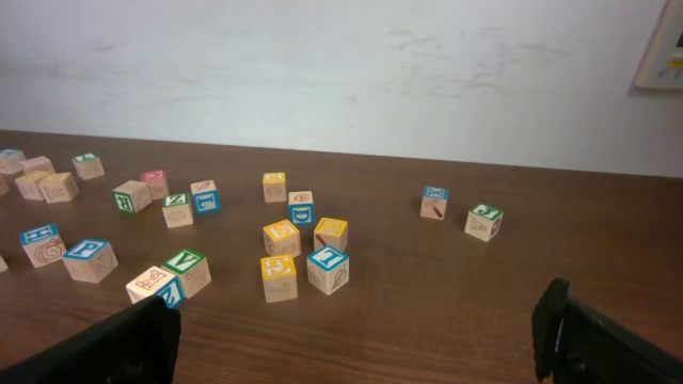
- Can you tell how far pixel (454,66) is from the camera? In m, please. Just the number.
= 0.536
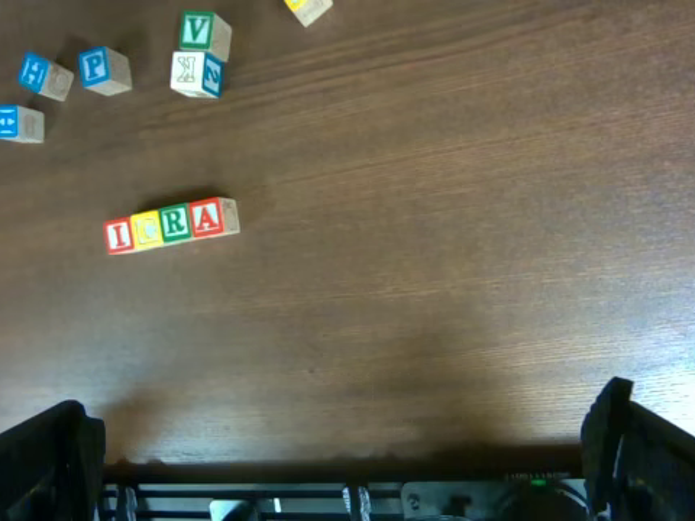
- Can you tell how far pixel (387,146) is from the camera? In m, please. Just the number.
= 0.379
